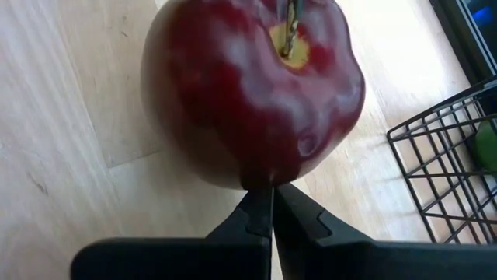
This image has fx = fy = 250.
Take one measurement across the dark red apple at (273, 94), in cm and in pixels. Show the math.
Physical size ≈ 6.8 cm
Edges: (145, 94), (363, 94)
Size in pixels = 363 − 145 = 218 px
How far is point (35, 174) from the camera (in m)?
0.10
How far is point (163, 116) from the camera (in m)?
0.08
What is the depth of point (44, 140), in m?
0.10
